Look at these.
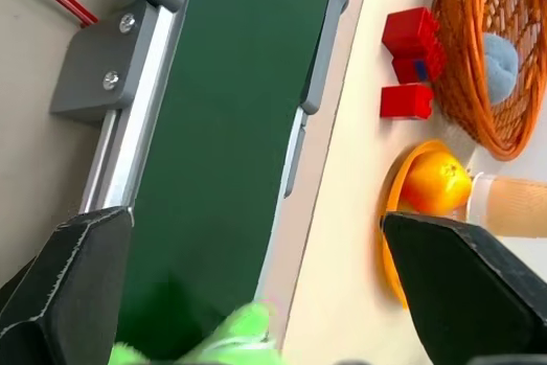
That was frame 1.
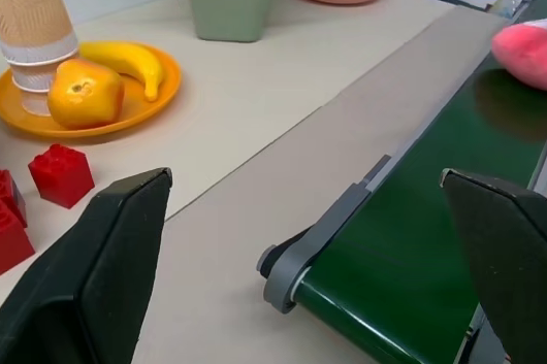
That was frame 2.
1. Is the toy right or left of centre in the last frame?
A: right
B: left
B: left
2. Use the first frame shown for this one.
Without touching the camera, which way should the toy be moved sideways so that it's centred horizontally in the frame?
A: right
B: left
B: left
